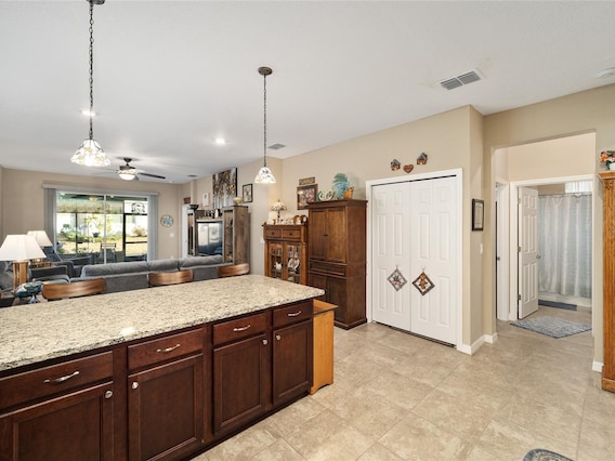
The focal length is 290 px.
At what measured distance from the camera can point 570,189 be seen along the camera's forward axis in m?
5.50

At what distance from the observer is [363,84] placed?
2925mm

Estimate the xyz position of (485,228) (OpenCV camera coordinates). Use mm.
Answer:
(2271, -23, 3811)

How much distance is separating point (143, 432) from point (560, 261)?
6.93m

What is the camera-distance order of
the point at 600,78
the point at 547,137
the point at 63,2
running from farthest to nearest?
the point at 547,137 → the point at 600,78 → the point at 63,2

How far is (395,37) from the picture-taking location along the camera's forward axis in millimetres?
2180

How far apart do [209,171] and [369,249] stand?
484 centimetres

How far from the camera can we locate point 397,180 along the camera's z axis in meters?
4.13

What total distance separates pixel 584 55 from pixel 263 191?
190 inches

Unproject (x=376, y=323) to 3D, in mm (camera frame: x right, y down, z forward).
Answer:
(1036, 1399, 4483)

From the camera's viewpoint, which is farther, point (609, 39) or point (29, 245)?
point (29, 245)

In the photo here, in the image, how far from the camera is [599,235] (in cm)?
305

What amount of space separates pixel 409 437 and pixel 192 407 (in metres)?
1.50

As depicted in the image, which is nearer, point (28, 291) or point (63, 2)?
point (63, 2)

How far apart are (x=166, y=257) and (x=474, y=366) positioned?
8.86 m

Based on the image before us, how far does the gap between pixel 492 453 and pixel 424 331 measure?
6.57 ft

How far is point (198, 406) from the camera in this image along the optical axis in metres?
1.82

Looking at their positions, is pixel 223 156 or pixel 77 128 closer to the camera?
pixel 77 128

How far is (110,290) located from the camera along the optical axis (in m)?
3.69

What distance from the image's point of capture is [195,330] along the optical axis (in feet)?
5.86

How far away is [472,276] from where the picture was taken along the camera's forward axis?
3.54 metres

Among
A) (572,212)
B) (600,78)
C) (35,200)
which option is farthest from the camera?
(35,200)

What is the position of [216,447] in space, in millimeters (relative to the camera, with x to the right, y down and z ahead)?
(-611, 1444, 1950)
